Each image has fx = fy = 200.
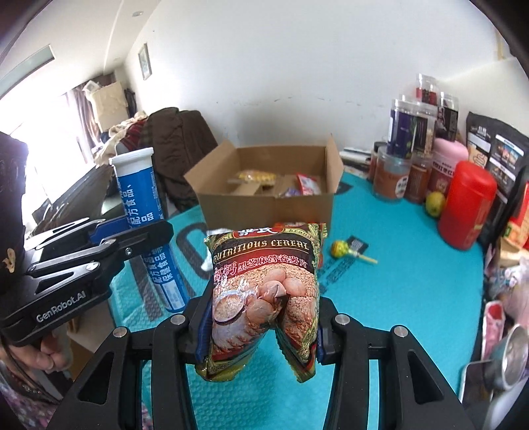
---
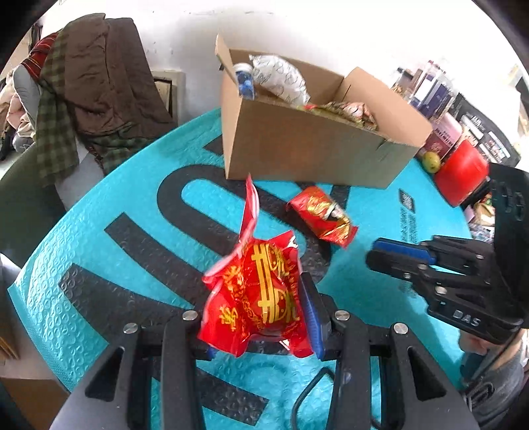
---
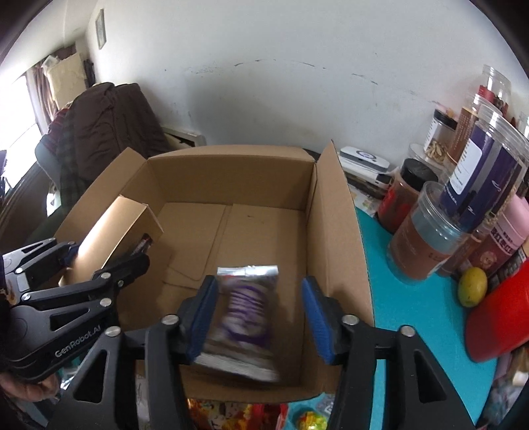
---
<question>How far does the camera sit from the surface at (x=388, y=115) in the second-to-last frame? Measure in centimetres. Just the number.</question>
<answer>23.2</answer>
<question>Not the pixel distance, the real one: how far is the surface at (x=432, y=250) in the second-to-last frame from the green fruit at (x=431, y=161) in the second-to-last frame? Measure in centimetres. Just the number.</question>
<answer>36.8</answer>
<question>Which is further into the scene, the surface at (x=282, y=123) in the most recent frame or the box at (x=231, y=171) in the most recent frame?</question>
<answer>surface at (x=282, y=123) in the most recent frame</answer>
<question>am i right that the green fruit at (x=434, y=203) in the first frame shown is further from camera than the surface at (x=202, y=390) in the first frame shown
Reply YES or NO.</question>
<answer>YES</answer>
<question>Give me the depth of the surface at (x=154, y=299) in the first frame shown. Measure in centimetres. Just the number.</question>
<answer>27.4</answer>
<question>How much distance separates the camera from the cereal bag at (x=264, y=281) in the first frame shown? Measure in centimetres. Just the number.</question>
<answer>7.3</answer>
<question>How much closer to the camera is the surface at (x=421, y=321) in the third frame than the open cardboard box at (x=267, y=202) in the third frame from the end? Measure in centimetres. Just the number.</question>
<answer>13.4</answer>
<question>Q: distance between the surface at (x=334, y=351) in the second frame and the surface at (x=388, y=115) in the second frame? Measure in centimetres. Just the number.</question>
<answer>31.5</answer>
